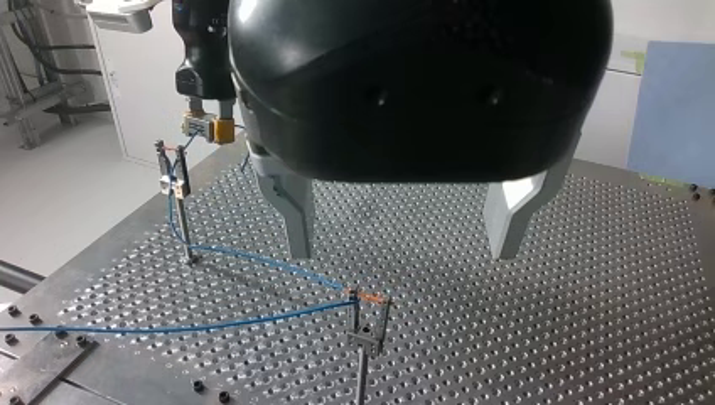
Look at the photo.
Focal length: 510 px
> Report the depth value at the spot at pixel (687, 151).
It's roughly 107.2 centimeters from the lens.
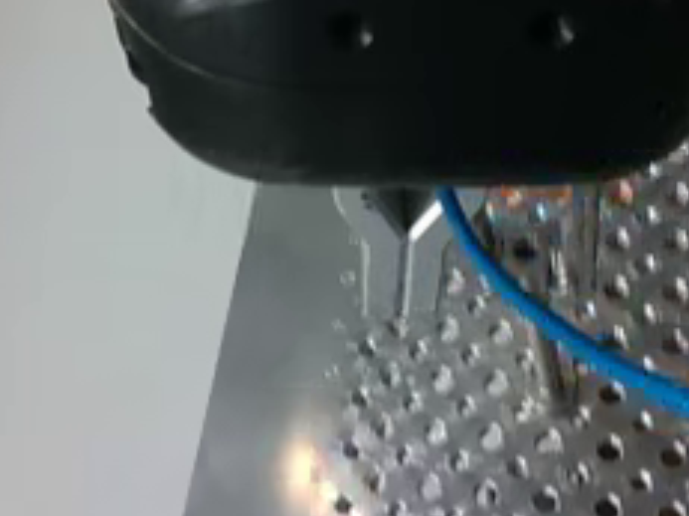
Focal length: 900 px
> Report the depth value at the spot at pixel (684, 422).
It's roughly 31.4 centimeters from the lens.
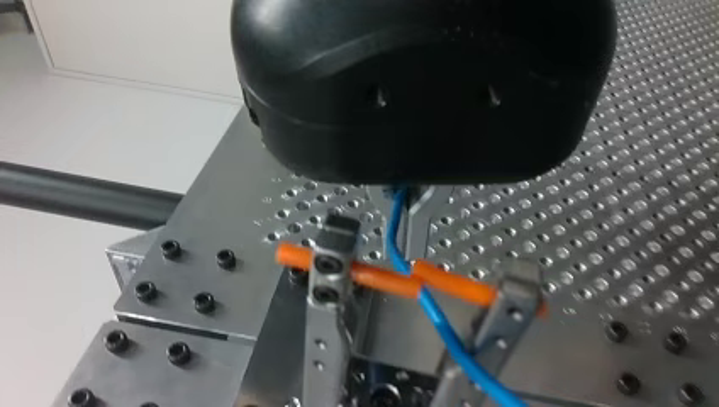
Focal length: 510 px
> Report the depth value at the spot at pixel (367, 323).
It's roughly 26.5 centimeters from the lens.
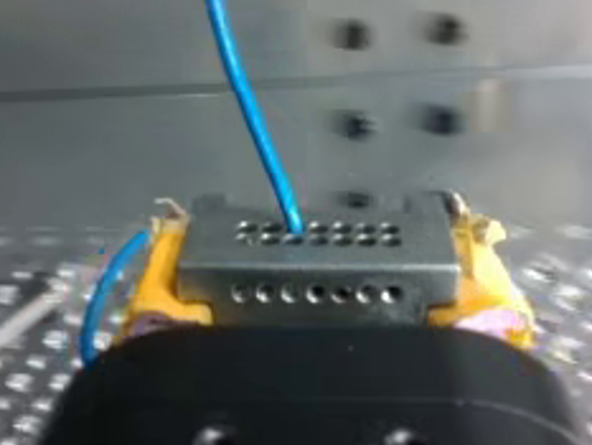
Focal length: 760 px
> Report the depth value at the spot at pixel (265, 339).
It's roughly 8.6 centimeters from the lens.
